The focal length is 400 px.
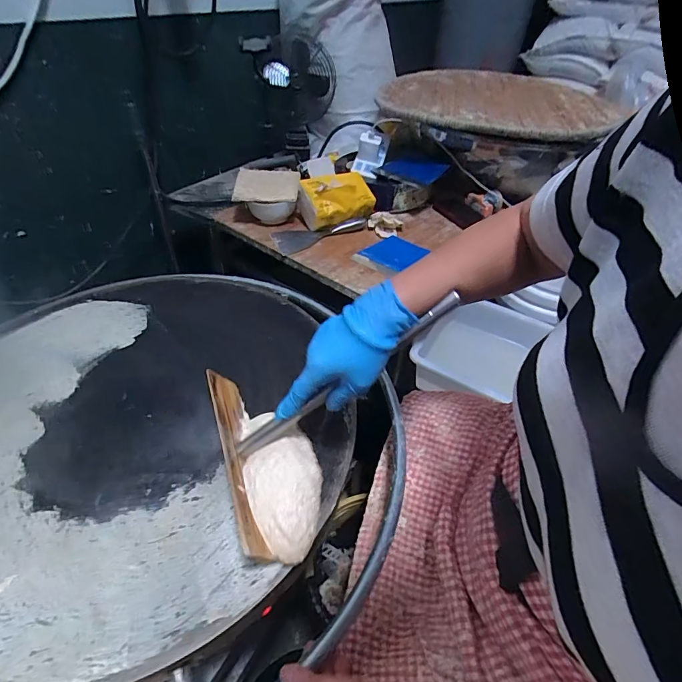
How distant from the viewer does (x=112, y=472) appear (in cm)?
46.1

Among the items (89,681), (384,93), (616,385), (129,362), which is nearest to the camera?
(616,385)

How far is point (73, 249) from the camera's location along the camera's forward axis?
1005mm

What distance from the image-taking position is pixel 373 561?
1.448 ft

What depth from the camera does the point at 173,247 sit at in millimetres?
1259

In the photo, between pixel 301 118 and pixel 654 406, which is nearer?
pixel 654 406

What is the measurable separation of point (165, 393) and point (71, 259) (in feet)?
2.259

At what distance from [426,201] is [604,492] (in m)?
0.908

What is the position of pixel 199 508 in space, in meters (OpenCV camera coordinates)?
(-0.154, 0.182, 0.437)

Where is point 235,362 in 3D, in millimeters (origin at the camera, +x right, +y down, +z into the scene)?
(-161, 32, 610)

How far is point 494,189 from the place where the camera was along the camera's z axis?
1.027m

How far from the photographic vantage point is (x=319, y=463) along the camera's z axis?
0.482 metres

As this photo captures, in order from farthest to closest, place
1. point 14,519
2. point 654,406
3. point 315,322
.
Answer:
point 315,322 > point 14,519 > point 654,406

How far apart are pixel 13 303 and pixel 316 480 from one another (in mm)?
879

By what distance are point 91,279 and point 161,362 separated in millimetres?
569

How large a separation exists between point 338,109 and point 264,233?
1.762ft

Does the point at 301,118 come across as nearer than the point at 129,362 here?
No

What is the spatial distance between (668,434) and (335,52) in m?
1.196

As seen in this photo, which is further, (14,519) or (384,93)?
(384,93)

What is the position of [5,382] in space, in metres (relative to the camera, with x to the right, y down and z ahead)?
(-0.455, 0.056, 0.545)

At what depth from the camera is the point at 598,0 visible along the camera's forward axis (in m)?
1.490

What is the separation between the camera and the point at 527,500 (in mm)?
307

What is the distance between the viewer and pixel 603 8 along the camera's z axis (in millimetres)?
1489
